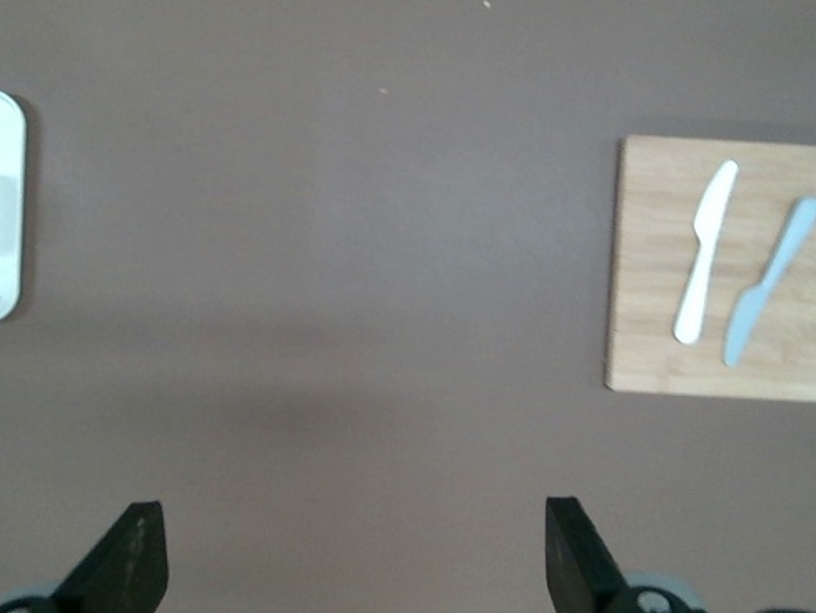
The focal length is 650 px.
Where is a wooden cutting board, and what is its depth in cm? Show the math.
Position in the image: (815, 348)
Opposite edges: (766, 398), (780, 145)
Span in pixels = √((780 − 766)² + (398 − 145)²) = 253 px
True span ≈ 23.8 cm
Depth = focal length × true span / span in pixels = 650 × 23.8 / 253 = 61.1 cm
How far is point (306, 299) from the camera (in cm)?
61.5
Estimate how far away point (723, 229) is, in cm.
59.9
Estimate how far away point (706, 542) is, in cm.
62.1
